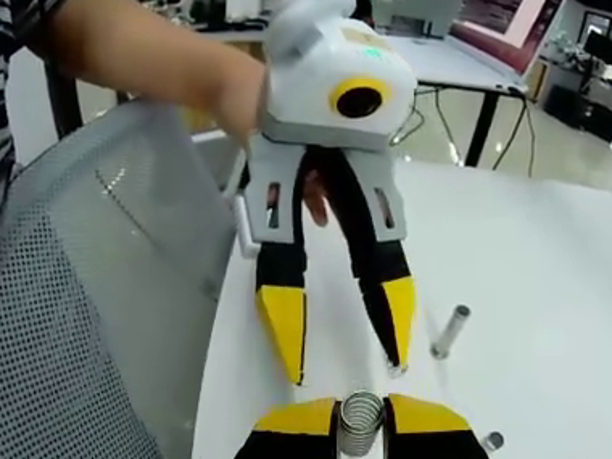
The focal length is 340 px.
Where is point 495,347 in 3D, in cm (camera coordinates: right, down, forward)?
(16.7, 10.4, 25.7)

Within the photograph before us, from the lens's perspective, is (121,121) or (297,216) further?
(121,121)

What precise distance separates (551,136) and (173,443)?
14.846 ft

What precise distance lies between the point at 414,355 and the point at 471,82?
0.42 meters

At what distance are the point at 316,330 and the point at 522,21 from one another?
23.92 inches

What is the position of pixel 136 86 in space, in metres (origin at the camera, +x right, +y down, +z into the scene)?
(-0.139, -0.115, 0.234)

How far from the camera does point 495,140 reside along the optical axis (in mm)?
2810

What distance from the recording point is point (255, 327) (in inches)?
10.88

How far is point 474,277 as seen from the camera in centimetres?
32.6

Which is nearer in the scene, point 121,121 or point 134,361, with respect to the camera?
point 134,361

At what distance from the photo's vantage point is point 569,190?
50.4cm

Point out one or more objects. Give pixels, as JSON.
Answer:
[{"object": "grey mesh chair", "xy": [65, 355]}]

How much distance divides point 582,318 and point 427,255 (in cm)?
19.8

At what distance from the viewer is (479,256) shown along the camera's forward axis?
1.153 ft

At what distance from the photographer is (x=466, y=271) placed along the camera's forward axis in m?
0.33

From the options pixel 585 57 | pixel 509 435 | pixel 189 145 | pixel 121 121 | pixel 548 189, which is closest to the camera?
pixel 509 435

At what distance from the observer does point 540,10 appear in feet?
1.27

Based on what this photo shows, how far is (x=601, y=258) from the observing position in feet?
1.16
